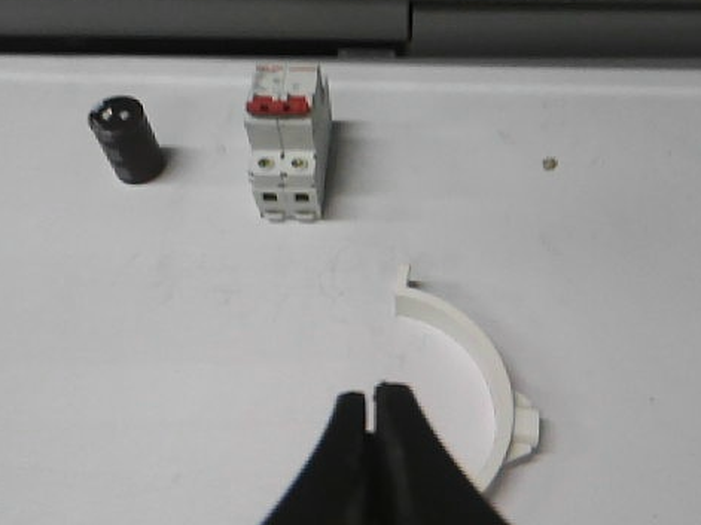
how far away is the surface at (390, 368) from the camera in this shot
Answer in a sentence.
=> The surface at (390, 368) lies at roughly 14.3 in from the camera.
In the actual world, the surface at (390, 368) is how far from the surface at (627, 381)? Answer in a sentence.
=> From the surface at (390, 368) to the surface at (627, 381) it is 4.5 in.
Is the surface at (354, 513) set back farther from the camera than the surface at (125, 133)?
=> No
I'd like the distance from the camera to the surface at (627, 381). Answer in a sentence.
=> Measured from the camera, the surface at (627, 381) is 13.8 in away.
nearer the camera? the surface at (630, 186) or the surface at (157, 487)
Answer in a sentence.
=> In the depth comparison of the surface at (630, 186) and the surface at (157, 487), the closer one is the surface at (157, 487).
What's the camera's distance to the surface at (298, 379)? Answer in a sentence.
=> In camera coordinates, the surface at (298, 379) has a depth of 14.3 in.
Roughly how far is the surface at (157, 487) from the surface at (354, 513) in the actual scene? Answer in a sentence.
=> A straight line from the surface at (157, 487) to the surface at (354, 513) would be 11.1 in long.
